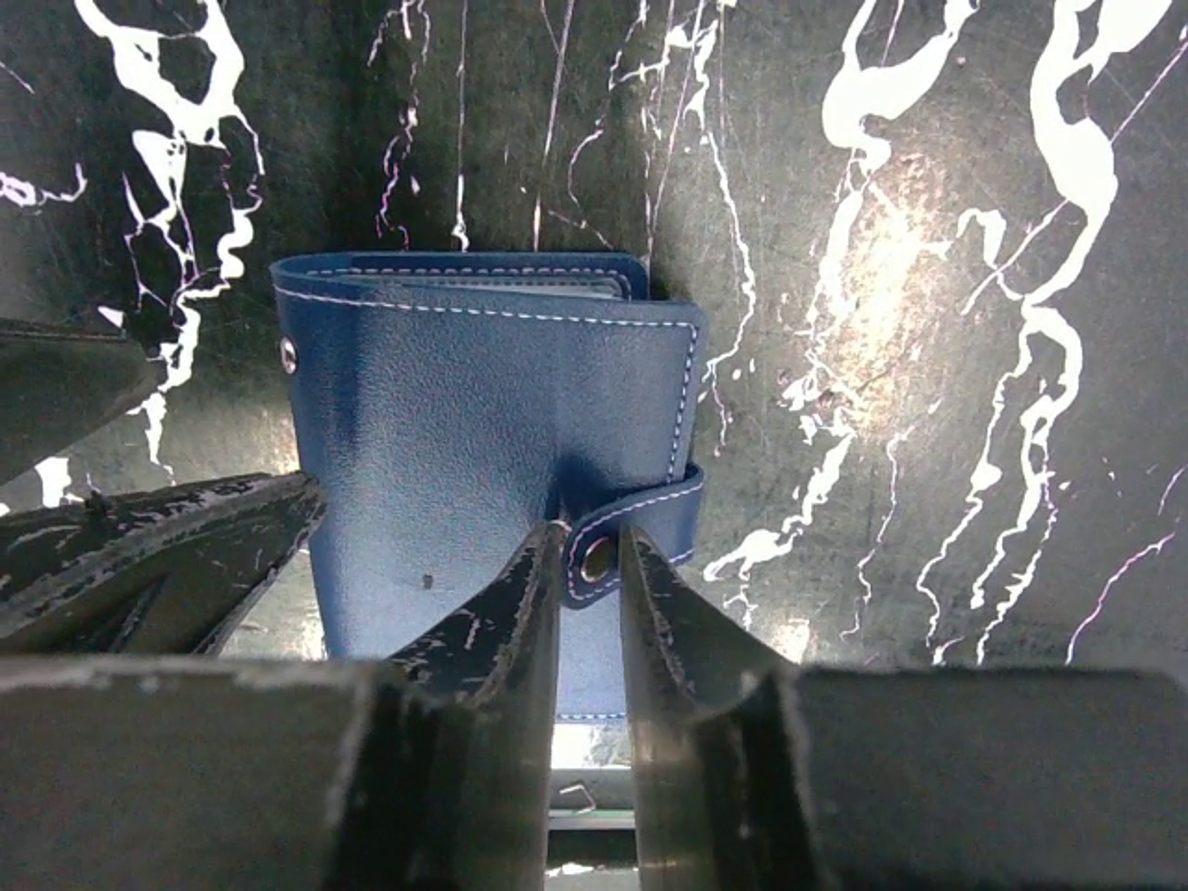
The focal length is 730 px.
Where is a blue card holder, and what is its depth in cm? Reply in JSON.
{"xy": [485, 411], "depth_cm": 13.6}
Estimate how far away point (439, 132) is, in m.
0.133
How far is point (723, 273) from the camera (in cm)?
14.9
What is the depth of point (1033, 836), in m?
0.030
